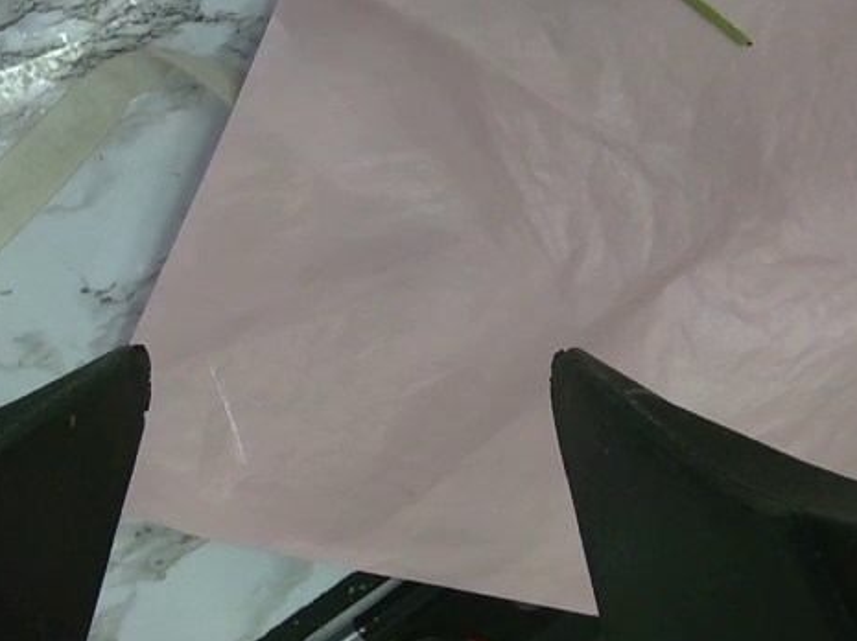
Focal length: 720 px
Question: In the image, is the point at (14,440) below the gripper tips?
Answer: Yes.

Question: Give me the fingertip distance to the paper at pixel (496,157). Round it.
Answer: Approximately 24 cm.

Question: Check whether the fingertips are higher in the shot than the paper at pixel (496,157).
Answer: No.

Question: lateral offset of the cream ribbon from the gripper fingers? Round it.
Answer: Left 12 cm.

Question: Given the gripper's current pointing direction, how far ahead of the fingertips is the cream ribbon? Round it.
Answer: Approximately 16 cm.

